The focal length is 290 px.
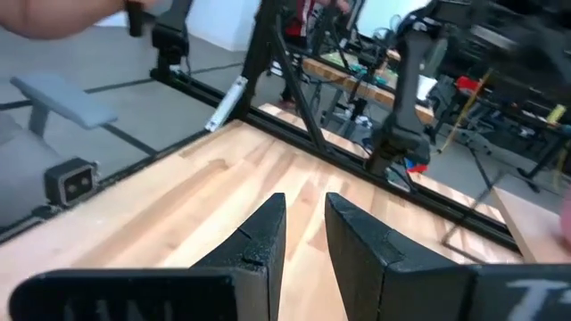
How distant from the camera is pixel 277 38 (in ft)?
2.060

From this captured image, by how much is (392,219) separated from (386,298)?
1.815 feet

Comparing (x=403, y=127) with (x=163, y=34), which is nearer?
(x=403, y=127)

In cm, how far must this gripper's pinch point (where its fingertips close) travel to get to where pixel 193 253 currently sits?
30.2

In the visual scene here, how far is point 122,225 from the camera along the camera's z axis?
36.8 centimetres

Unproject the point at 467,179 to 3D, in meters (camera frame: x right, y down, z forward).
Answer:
(1.939, 0.191, 3.060)

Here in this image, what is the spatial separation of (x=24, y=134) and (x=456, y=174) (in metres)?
3.421

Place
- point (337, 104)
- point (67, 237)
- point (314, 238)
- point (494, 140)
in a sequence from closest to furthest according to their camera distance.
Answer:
point (67, 237) < point (314, 238) < point (337, 104) < point (494, 140)

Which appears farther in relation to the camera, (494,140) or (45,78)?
(494,140)

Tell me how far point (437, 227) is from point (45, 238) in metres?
0.650

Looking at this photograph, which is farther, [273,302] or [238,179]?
[238,179]

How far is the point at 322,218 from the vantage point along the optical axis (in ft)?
1.668

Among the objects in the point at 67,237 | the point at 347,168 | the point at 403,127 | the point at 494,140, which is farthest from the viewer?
the point at 494,140

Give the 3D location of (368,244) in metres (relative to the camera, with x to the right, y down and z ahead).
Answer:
(0.020, 0.020, 0.069)

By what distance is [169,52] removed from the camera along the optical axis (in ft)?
2.429

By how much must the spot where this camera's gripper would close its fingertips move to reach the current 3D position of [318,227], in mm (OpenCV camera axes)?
(47, 92, 378)

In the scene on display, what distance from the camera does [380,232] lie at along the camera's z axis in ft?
0.245

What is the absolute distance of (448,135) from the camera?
150.08 inches

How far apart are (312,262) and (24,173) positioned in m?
0.613

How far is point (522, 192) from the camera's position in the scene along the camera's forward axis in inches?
130.09

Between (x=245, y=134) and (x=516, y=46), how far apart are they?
507 mm

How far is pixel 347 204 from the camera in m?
0.095

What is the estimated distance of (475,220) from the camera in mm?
655

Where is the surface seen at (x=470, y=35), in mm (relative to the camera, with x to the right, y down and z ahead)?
(216, -147, 335)

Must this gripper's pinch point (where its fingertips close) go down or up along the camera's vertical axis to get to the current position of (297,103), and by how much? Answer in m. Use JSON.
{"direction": "up", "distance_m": 0.151}

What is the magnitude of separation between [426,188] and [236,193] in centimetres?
46.0

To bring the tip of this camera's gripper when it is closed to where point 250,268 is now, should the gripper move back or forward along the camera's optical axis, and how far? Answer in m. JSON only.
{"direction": "back", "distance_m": 0.052}
